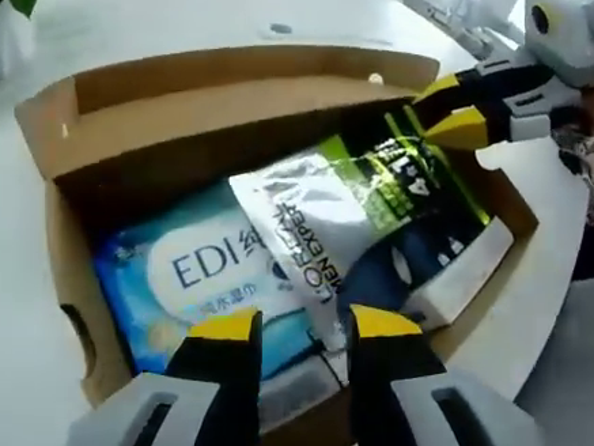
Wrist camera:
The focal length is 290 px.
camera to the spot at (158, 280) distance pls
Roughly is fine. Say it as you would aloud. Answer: Fourteen centimetres
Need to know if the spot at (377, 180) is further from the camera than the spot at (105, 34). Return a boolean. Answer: False
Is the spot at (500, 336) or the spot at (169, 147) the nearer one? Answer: The spot at (169, 147)
